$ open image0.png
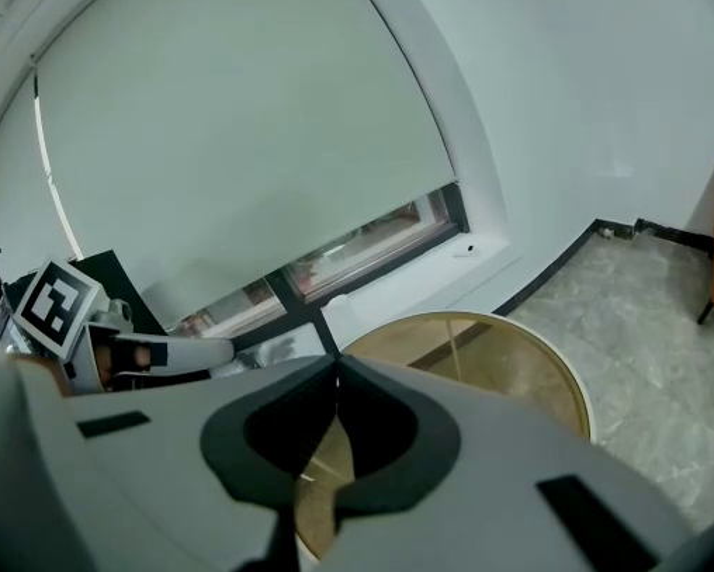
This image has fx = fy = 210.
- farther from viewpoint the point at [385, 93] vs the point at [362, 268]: point at [362, 268]
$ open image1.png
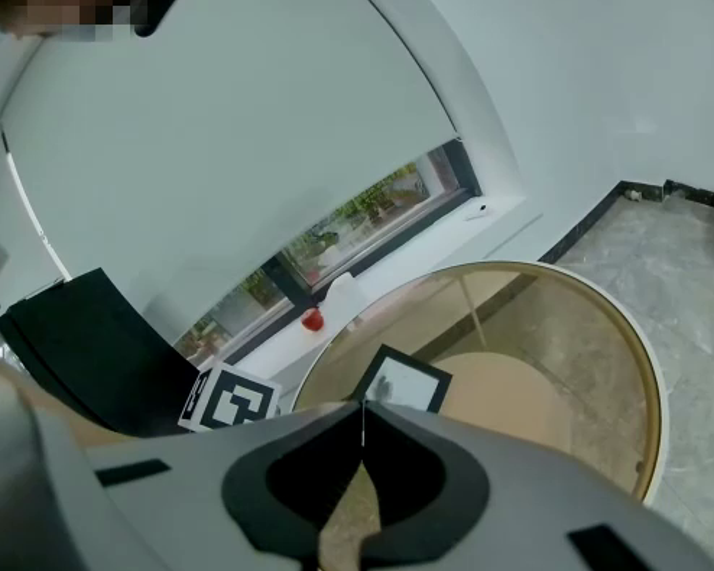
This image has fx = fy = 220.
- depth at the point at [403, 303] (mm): 550
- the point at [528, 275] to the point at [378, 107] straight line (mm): 710
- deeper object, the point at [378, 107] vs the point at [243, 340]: point at [243, 340]
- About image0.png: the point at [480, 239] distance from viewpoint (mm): 881
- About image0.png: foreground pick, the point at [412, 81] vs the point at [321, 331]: point at [321, 331]
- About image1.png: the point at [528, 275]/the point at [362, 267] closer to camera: point at [528, 275]
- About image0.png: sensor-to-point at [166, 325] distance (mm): 748
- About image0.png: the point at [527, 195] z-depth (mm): 703
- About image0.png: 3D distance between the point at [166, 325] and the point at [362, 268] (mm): 950
